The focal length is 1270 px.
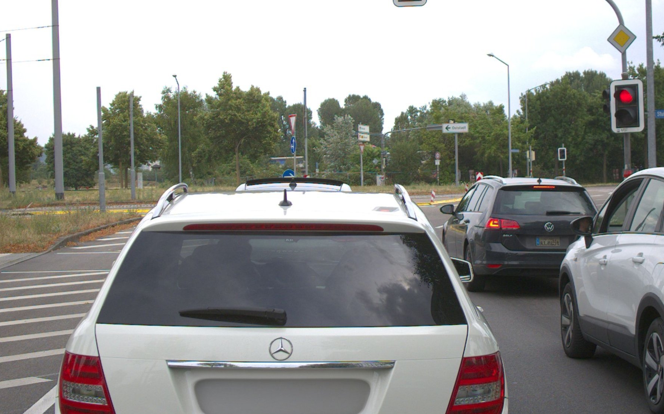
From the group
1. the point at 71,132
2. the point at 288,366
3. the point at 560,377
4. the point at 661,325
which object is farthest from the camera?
the point at 71,132

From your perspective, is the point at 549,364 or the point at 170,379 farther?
the point at 549,364

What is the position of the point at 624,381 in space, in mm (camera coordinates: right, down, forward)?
(2148, 1277, 9358)

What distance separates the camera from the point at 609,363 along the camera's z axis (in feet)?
33.6

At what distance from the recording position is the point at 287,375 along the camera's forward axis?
4246mm

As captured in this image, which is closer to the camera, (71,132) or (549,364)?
(549,364)

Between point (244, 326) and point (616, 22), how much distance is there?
813 inches

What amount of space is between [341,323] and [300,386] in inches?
10.0

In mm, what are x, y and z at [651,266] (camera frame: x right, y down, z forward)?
(2053, 380, 8198)

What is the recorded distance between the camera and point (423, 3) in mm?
24108

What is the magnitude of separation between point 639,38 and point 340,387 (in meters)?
20.7

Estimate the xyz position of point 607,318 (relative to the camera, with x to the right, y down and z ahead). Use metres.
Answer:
(2.01, 0.81, 9.29)

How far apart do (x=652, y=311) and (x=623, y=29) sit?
16529mm

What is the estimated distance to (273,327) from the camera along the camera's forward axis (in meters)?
4.36

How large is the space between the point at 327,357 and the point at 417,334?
31 cm

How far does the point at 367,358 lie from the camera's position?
428 cm

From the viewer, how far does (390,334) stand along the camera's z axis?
441 centimetres

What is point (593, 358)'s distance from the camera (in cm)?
1027

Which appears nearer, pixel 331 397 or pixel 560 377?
pixel 331 397

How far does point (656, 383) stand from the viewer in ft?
26.2

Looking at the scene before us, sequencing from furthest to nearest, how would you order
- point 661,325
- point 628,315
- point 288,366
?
point 628,315, point 661,325, point 288,366

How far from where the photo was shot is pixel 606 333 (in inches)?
368

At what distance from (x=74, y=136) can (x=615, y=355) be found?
142 feet
